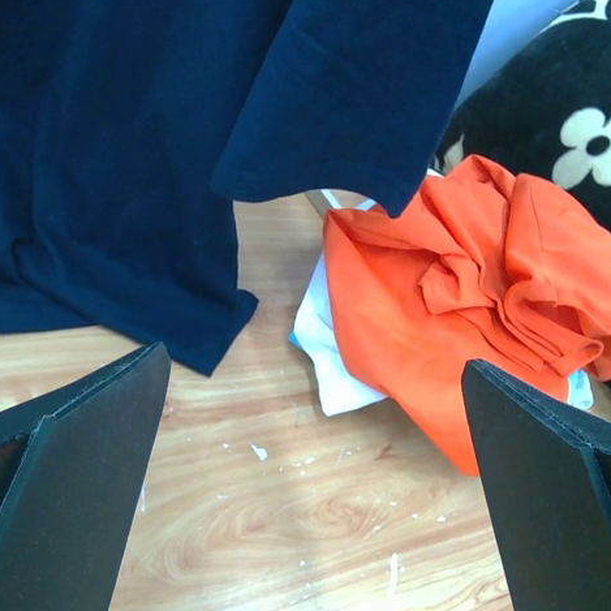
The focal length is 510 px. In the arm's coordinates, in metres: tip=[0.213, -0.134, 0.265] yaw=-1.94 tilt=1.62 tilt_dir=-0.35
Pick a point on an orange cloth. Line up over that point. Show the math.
Orange cloth: pixel (495, 269)
Spot straight below the gripper: (164, 581)
Offset right in the image ≈ 0.197 m
Offset up in the image ≈ 0.223 m
Image right, in the arm's axes = (cos(yaw), sin(yaw)) = (cos(-1.94), sin(-1.94)) = (-0.361, -0.933)
Image up, in the arm's axes = (-sin(yaw), cos(yaw)) = (0.933, -0.361)
Move = offset right × image right + offset up × image up = 0.197 × (-0.361, -0.933) + 0.223 × (0.933, -0.361) = (0.137, -0.264) m
Target = tip + move = (0.213, -0.134) + (0.137, -0.264) = (0.350, -0.398) m
Length of the move = √(0.137² + (-0.264)²) = 0.297 m
Lined up to begin with (within 0.02 m)? 0.297 ≥ 0.02, so no
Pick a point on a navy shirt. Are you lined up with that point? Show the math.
Navy shirt: pixel (84, 129)
Spot straight below the gripper: (164, 581)
Offset right in the image ≈ -0.142 m
Offset up in the image ≈ 0.260 m
Image right, in the arm's axes = (cos(yaw), sin(yaw)) = (cos(-1.94), sin(-1.94)) = (-0.361, -0.933)
Image up, in the arm's axes = (-sin(yaw), cos(yaw)) = (0.933, -0.361)
Move = offset right × image right + offset up × image up = -0.142 × (-0.361, -0.933) + 0.260 × (0.933, -0.361) = (0.294, 0.039) m
Target = tip + move = (0.213, -0.134) + (0.294, 0.039) = (0.507, -0.095) m
Length of the move = √(0.294² + 0.039²) = 0.297 m
Lined up (within 0.02 m)? 0.297 ≥ 0.02, so no
